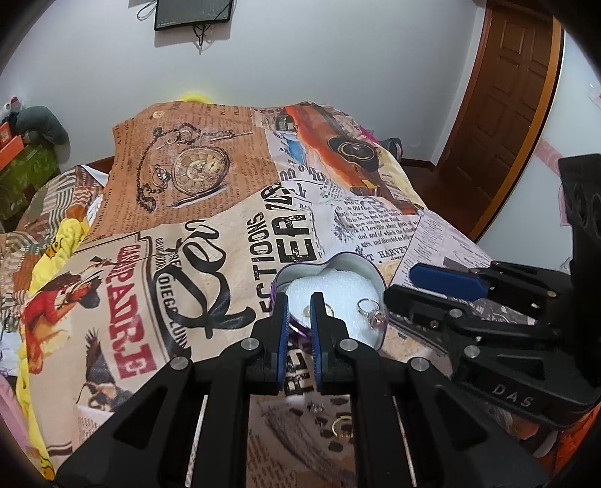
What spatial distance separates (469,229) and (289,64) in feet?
5.532

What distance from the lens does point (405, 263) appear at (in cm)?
25.6

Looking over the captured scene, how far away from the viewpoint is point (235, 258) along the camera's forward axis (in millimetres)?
228

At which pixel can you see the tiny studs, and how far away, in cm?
(316,406), 13.5 cm

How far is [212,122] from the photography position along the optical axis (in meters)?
0.495

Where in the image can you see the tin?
(379,285)

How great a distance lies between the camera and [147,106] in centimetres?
91.6

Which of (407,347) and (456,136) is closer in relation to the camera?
(407,347)

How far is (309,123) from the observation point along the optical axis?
64.5 cm

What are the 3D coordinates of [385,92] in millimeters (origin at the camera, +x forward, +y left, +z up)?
(1312, -598, 1069)

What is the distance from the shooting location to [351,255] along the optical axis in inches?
8.46

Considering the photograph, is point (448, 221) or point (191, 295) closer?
point (191, 295)

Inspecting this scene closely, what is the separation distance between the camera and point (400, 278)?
240 millimetres

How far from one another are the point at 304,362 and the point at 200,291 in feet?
0.411

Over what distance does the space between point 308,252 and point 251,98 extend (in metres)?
1.266

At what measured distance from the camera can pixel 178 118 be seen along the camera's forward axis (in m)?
0.443

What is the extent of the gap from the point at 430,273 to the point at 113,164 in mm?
645

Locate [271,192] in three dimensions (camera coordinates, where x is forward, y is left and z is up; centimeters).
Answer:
(36.2, 4.7, 8.0)

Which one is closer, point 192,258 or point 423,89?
point 192,258
